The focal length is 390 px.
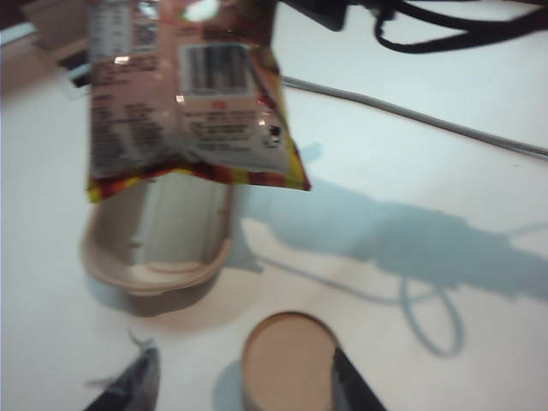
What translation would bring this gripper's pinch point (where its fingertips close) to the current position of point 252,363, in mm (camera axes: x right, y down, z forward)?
(-5, 41, 102)

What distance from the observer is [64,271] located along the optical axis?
332mm

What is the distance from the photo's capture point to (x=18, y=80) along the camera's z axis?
0.462 metres

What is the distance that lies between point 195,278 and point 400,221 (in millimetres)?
185

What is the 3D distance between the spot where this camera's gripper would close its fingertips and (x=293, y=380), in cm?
11.0

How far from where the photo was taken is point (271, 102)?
21.1 cm

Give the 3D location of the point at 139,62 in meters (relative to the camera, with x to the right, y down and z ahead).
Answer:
(-0.076, -0.077, 0.208)

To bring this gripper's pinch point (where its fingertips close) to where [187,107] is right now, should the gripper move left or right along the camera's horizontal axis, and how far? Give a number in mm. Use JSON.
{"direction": "left", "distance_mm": 41}

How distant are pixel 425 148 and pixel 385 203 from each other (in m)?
0.080

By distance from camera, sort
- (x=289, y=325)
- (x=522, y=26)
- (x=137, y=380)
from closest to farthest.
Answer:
(x=137, y=380) < (x=522, y=26) < (x=289, y=325)

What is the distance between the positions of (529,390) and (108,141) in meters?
0.320

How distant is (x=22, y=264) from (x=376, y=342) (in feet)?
0.991

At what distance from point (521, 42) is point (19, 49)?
0.626 metres

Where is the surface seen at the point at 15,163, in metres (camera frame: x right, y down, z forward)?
(-0.269, -0.043, 0.396)

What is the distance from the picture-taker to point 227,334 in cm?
30.0

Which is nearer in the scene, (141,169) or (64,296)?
(141,169)

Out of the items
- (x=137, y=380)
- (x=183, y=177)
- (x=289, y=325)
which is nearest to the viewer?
(x=137, y=380)

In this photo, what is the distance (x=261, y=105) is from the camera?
0.209 meters

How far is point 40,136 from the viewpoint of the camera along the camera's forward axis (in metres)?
0.414

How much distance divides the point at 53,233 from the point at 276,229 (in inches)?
7.90

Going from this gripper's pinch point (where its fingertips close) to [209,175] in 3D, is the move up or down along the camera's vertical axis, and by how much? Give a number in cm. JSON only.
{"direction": "up", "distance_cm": 5.7}

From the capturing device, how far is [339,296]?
1.024 ft

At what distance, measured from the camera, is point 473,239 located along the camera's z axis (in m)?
0.335

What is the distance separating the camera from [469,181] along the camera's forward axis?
0.368 metres

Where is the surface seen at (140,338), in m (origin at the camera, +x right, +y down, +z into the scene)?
(-0.108, 0.102, 0.301)

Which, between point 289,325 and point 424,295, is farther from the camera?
point 424,295
